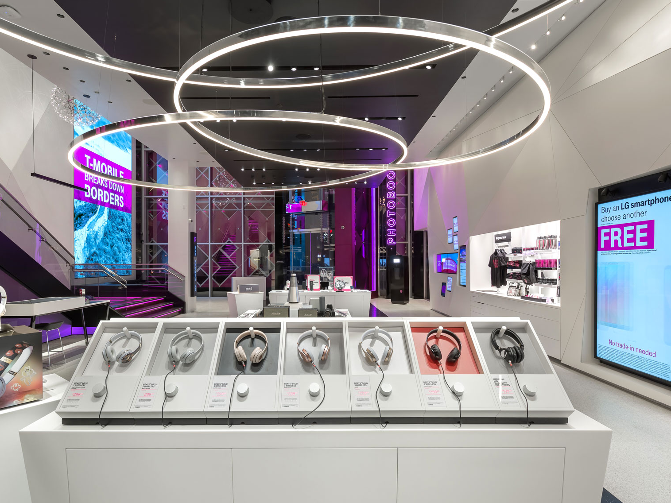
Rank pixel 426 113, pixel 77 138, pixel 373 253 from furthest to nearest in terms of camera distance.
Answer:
pixel 373 253
pixel 426 113
pixel 77 138

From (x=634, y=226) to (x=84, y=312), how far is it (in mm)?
9212

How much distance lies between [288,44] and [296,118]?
5.63 feet

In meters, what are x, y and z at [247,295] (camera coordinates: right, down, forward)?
(-1.88, 0.95, 7.61)

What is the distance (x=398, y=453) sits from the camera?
1.64 meters

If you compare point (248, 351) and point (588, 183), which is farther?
point (588, 183)

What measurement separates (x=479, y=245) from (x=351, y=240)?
641 cm

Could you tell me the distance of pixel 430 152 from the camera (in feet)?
38.1

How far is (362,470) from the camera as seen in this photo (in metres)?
1.63

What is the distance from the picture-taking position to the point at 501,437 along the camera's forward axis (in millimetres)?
1675

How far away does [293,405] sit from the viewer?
66.2 inches

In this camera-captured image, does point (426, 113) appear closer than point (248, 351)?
No

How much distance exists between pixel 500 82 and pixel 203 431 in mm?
7996

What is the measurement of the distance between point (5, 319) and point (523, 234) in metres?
10.2

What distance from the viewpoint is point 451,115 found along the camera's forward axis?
8138 mm

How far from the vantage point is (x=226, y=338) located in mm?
2005

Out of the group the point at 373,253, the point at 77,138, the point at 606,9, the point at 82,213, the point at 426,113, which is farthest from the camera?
the point at 373,253

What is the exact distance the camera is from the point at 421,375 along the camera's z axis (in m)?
1.82

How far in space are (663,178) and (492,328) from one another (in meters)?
3.79

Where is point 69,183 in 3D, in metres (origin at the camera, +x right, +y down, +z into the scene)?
(-7.69, -1.97, 10.15)

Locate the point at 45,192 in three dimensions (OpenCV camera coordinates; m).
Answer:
(-7.80, -1.58, 9.38)

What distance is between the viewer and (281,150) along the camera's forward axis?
892cm

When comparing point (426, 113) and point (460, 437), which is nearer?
point (460, 437)
